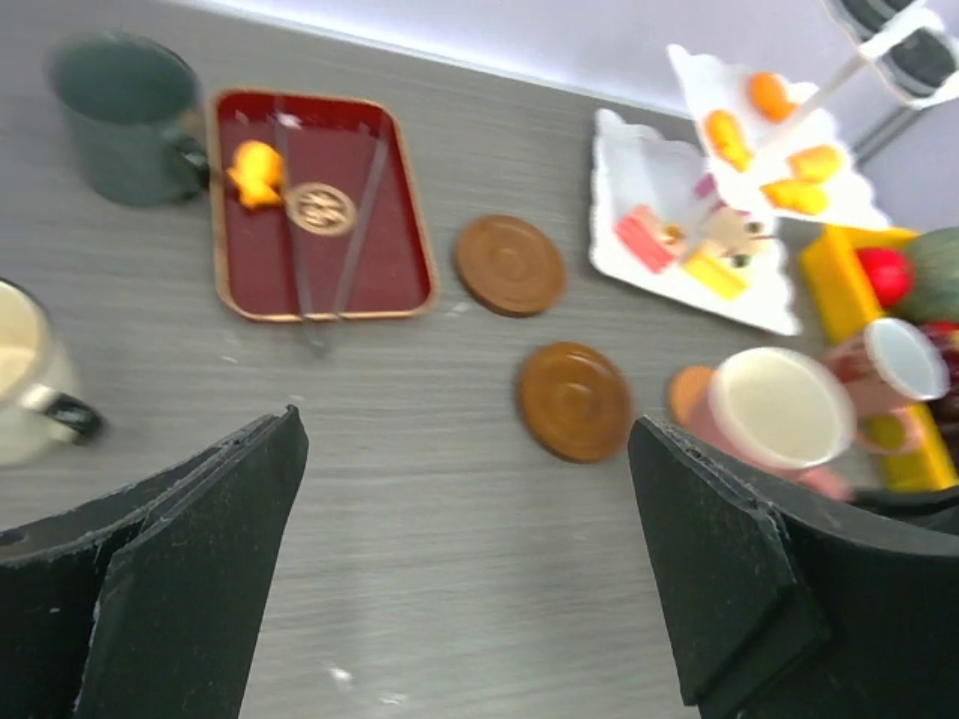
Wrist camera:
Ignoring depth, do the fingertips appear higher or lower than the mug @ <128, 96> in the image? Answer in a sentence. The fingertips are lower in the image.
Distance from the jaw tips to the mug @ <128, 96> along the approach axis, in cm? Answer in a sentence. The approach depth from the fingertips to the mug @ <128, 96> is about 35.3cm.
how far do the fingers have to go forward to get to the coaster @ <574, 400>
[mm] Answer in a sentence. In the pointing direction, the distance still to close between the jaws and the coaster @ <574, 400> is 215mm.
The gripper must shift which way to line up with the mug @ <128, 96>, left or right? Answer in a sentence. Compared with the jaws, the mug @ <128, 96> is off to the left.
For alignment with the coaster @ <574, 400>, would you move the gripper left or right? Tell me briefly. The coaster @ <574, 400> is positioned to the gripper's right.
